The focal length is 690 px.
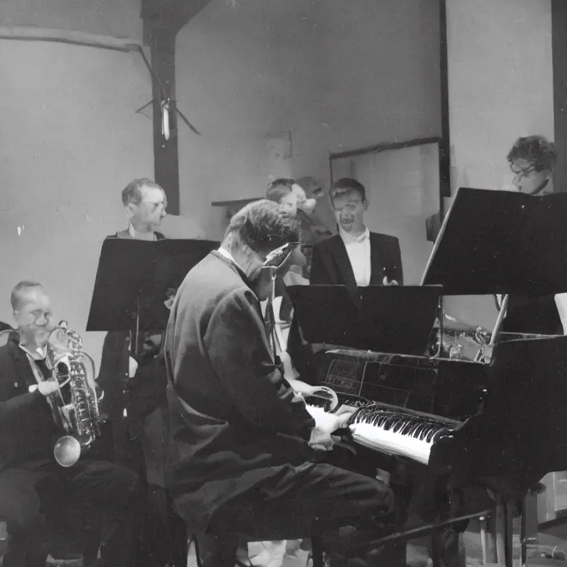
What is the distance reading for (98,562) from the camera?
2987 millimetres

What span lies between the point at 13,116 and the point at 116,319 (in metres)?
0.93

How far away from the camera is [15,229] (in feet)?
9.25

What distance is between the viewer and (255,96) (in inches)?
119

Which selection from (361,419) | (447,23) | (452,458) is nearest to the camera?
(452,458)

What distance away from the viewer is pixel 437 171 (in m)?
3.13

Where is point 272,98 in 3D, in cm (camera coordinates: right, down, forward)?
(-5, -82, 304)

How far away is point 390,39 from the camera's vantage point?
313 cm

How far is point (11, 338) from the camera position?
2870 millimetres

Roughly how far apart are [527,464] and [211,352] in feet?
3.51

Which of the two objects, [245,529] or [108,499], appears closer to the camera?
[245,529]

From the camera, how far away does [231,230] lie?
2.42m

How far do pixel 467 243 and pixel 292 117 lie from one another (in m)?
1.14

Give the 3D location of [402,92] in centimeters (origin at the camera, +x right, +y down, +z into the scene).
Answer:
(54, -87, 313)

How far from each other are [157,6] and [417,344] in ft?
5.76

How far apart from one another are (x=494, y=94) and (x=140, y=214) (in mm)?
1665

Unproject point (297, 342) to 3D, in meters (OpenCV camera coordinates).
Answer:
(0.06, 0.25, 2.94)

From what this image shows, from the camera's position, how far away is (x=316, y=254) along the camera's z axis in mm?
3099

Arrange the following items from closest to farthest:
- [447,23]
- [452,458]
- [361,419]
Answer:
1. [452,458]
2. [361,419]
3. [447,23]

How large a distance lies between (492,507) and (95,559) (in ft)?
5.48

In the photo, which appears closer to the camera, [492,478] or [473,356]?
[492,478]

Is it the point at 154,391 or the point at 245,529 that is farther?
the point at 154,391

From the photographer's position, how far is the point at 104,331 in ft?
9.60
